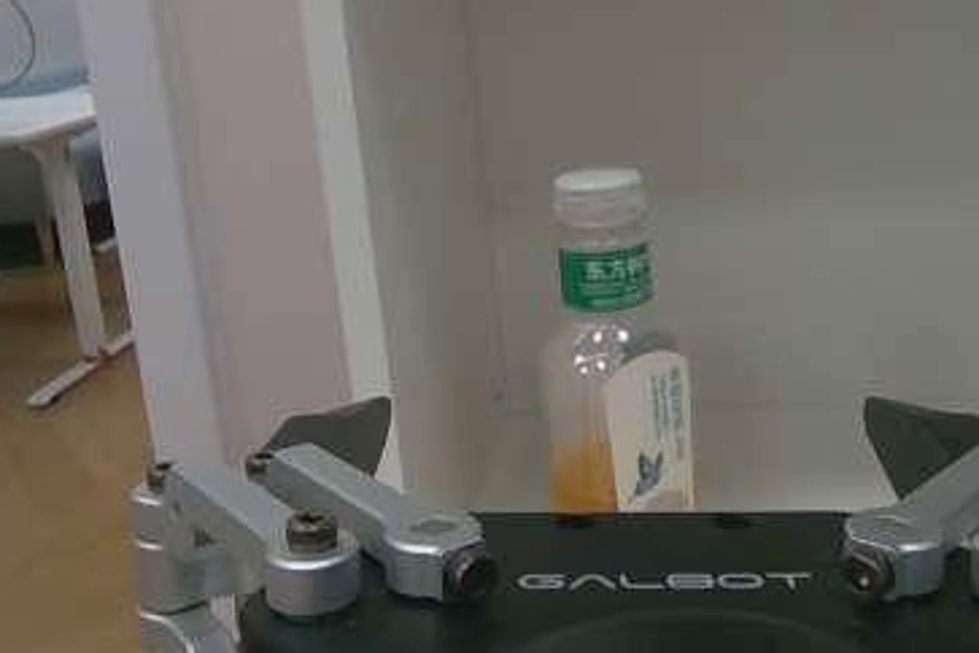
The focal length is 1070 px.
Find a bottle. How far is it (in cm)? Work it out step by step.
Position in the image: (616, 384)
Endpoints: (547, 342), (671, 338)
Size in the image = √((671 - 547)² + (342 - 338)²) = 124 px
True size ≈ 5.5 cm
Depth = focal length · true size / size in the image = 1070 · 5.5 / 124 = 47.5 cm
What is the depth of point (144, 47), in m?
0.691
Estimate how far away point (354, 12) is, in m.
0.442
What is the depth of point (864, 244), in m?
0.667
